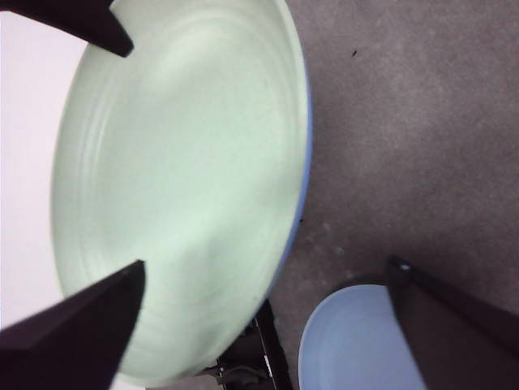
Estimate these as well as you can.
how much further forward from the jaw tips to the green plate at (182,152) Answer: Roughly 79 mm.
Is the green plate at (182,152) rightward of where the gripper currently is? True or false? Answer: False.
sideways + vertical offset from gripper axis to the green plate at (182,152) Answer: 44 mm to the left, 24 mm up.
